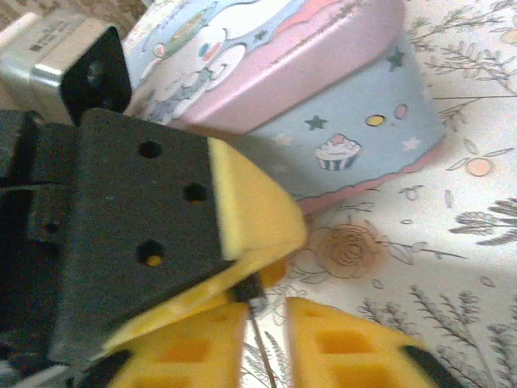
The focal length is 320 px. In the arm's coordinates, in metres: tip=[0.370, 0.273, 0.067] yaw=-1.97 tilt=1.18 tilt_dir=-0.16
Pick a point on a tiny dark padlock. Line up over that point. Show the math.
Tiny dark padlock: pixel (248, 288)
Where the gripper would land: (264, 314)
Error right in the picture ≈ -0.002 m
Error up in the picture ≈ 0.007 m
Picture right, in the arm's axes = (cos(yaw), sin(yaw)) = (cos(-1.97), sin(-1.97)) = (-0.389, -0.921)
Picture up, in the arm's axes = (-sin(yaw), cos(yaw)) = (0.921, -0.389)
Move = error right · picture right + error up · picture up = -0.002 · (-0.389, -0.921) + 0.007 · (0.921, -0.389) = (0.007, -0.001) m
New position = tip + move = (0.370, 0.273) + (0.007, -0.001) = (0.377, 0.272) m
Length of the move = √(0.007² + (-0.001)²) = 0.007 m
Lined up before the move (within 0.02 m)? 0.007 < 0.02, so yes
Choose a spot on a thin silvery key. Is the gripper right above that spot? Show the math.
Thin silvery key: pixel (260, 344)
Where the gripper would land: (264, 314)
Error right in the picture ≈ -0.031 m
Error up in the picture ≈ 0.006 m, ignoring height (the point only appears below the landing spot because of the viewpoint)
Picture right, in the arm's axes = (cos(yaw), sin(yaw)) = (cos(-1.97), sin(-1.97)) = (-0.389, -0.921)
Picture up, in the arm's axes = (-sin(yaw), cos(yaw)) = (0.921, -0.389)
Move = error right · picture right + error up · picture up = -0.031 · (-0.389, -0.921) + 0.006 · (0.921, -0.389) = (0.018, 0.026) m
New position = tip + move = (0.370, 0.273) + (0.018, 0.026) = (0.388, 0.299) m
Length of the move = √(0.018² + 0.026²) = 0.032 m
Lined up (within 0.02 m)? 0.032 ≥ 0.02, so no
